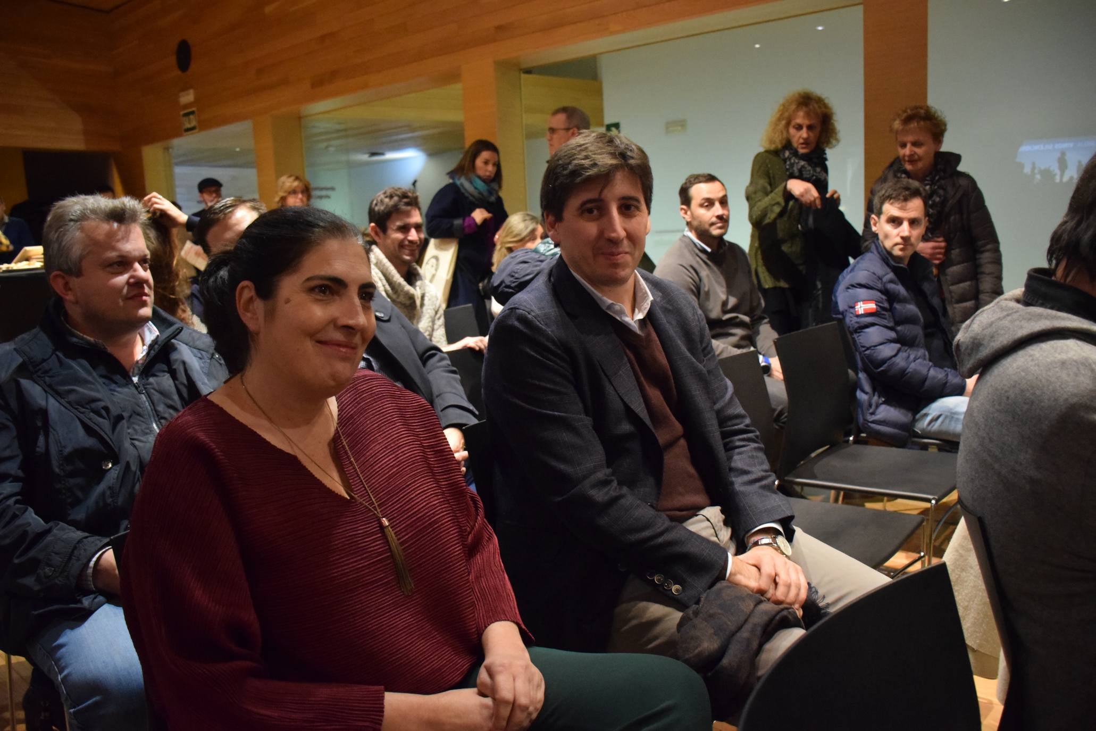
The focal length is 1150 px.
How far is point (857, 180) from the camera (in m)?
4.260
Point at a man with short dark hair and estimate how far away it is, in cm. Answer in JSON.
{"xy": [628, 439], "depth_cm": 200.5}
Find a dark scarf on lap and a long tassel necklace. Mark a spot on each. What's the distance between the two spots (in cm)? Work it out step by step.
Dark scarf on lap: at (735, 639), depth ≈ 178.3 cm
Long tassel necklace: at (352, 496), depth ≈ 165.5 cm
Difference in the image plane ≈ 62.1 cm
Depth difference = 178.3 − 165.5 = 12.8 cm
Distance = √(difference in the image plane² + depth difference²) = √(62.1² + 12.8²) = 63.4 cm
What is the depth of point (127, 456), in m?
2.065
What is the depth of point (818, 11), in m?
4.308
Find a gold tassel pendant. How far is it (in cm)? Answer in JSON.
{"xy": [398, 558], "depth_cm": 164.8}
